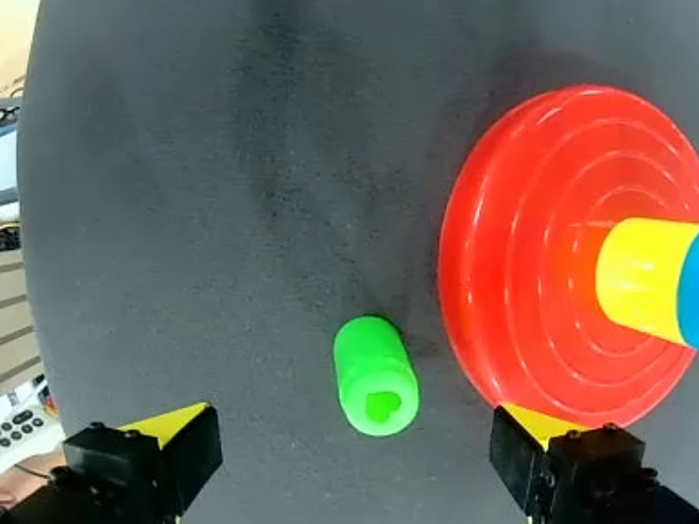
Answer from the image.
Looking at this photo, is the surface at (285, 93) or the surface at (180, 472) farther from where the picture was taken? surface at (285, 93)
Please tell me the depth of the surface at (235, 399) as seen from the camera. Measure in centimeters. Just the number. 15.9
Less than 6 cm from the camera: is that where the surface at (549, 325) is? nope
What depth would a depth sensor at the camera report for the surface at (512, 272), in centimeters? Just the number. 13.2
